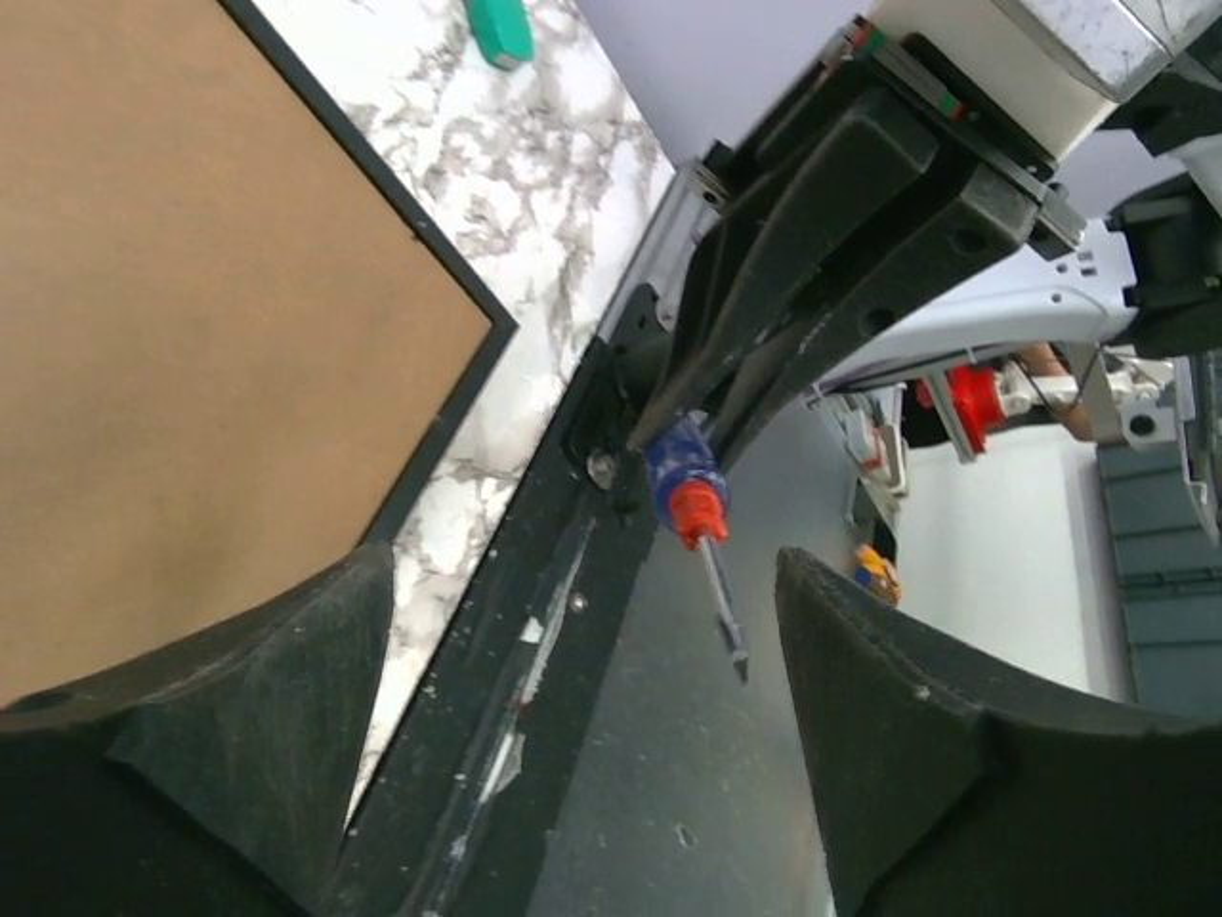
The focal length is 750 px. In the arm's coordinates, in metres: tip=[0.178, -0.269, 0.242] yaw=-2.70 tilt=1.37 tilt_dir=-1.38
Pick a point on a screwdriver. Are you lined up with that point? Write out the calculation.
Screwdriver: at (684, 476)
Spot straight below the gripper: (144, 655)
Gap right in the picture: about 0.048 m
Gap up in the picture: about 0.035 m
Picture right, in the arm's axes = (cos(yaw), sin(yaw)) = (cos(-2.70), sin(-2.70)) = (-0.904, -0.427)
Picture up, in the arm's axes = (-sin(yaw), cos(yaw)) = (0.427, -0.904)
Move = gap right * picture right + gap up * picture up = 0.048 * (-0.904, -0.427) + 0.035 * (0.427, -0.904) = (-0.028, -0.052) m
New position = tip + move = (0.178, -0.269) + (-0.028, -0.052) = (0.150, -0.321) m
Length of the move = sqrt((-0.028)^2 + (-0.052)^2) = 0.059 m
Lined up (within 0.02 m)? 0.059 >= 0.02, so no
